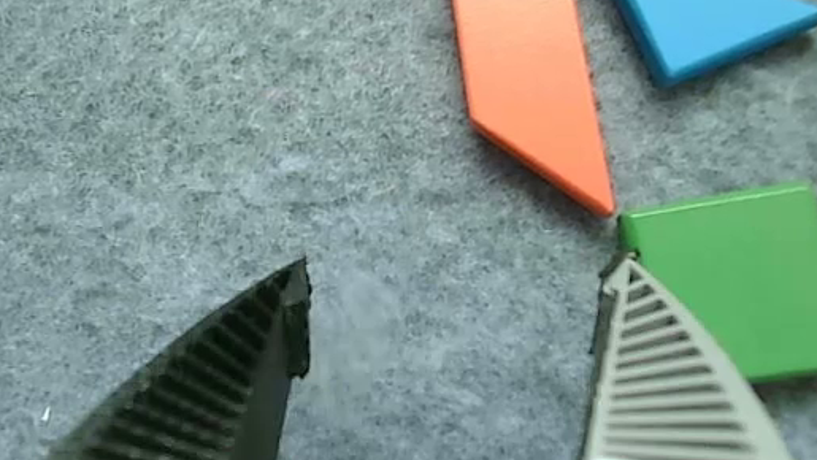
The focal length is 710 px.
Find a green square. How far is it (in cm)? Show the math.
Pixel: (754, 279)
Edges: (721, 196), (755, 381)
Size in the image = √((755 − 721)² + (381 − 196)²) = 188 px
Physical size ≈ 3.4 cm
Distance from the camera = focal length × physical size / size in the image = 710 × 3.4 / 188 = 12.8 cm
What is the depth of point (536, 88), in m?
0.147
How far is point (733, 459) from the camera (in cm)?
7.7
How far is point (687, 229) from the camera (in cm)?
13.6
